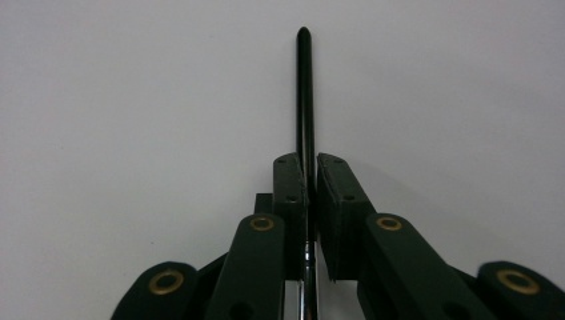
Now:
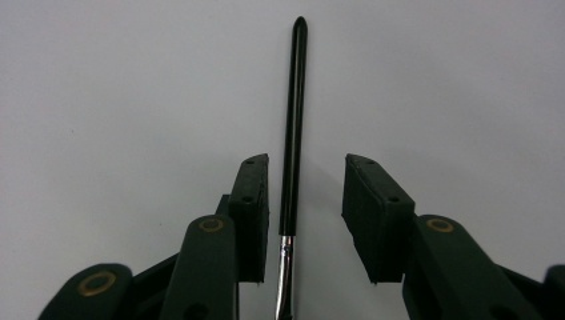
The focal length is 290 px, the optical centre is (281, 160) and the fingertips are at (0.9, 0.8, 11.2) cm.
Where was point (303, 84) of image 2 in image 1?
[311, 87]
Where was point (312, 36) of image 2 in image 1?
[316, 45]
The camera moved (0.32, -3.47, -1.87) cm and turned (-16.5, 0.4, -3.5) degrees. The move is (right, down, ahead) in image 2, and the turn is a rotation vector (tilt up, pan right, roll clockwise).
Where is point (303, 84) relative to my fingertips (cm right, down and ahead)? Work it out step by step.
In image 1: (311, 87)
Lens distortion: small
Without the rotation = (311, 87) rotated by (16.5, -0.4, 3.5) degrees = (320, -9)
Disparity in y = -9 - 84 = -93 px
Pixels from centre = -9 - 160 = -169 px
Depth = (focal length * move down - pixels from centre * move ahead) / disparity = (290 * (-3.47) - (-169) * (-1.87)) / (-93) = (-1006.3 - 316.03) / (-93) = -1322.33 / (-93) = 14.2 cm
Right of the camera = (x - centre x) * depth / focal length = (303 - 281) * 14.2 / 290 = 1.1 cm
Down from the camera = (y - centre y) * depth / focal length = (84 - 160) * 14.2 / 290 = -3.7 cm
From the fingertips = (right, down, depth) - fingertips = (1.1, -3.7, 14.2) - (0.9, 0.8, 11.2) = (0.2, -4.5, 3.0) cm
Is that point where the fingertips would close? no
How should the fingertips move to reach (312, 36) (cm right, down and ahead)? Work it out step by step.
In image 1: (316, 45)
Lens distortion: small
Without the rotation = (316, 45) rotated by (16.5, -0.4, 3.5) degrees = (331, -64)
Disparity in y = -64 - 36 = -100 px
Pixels from centre = -64 - 160 = -224 px
Depth = (focal length * move down - pixels from centre * move ahead) / disparity = (290 * (-3.47) - (-224) * (-1.87)) / (-100) = (-1006.3 - 418.88) / (-100) = -1425.18 / (-100) = 14.3 cm
Right of the camera = (x - centre x) * depth / focal length = (312 - 281) * 14.3 / 290 = 1.5 cm
Down from the camera = (y - centre y) * depth / focal length = (36 - 160) * 14.3 / 290 = -6.1 cm
From the fingertips = (right, down, depth) - fingertips = (1.5, -6.1, 14.3) - (0.9, 0.8, 11.2) = (0.6, -6.9, 3.1) cm
Is that point where the fingertips would close? no
